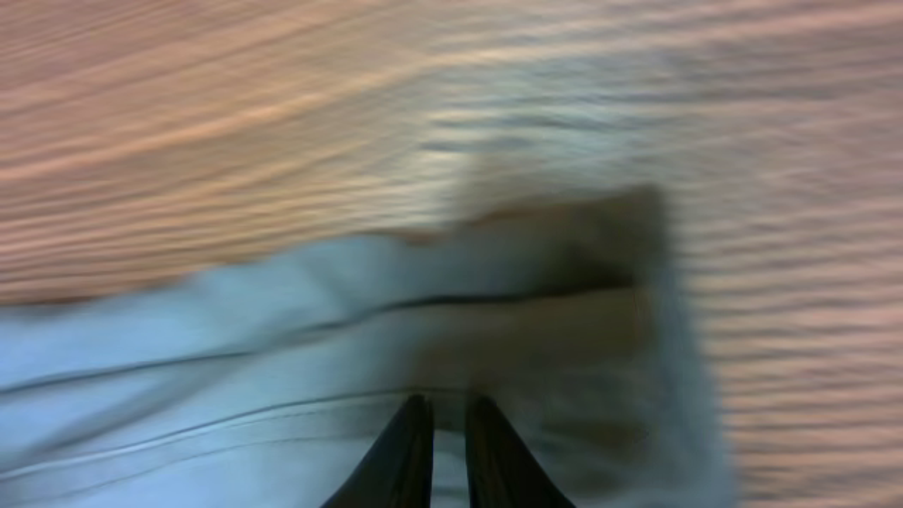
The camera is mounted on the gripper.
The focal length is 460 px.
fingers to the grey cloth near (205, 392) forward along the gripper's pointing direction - 25 mm.
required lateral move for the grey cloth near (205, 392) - Left.
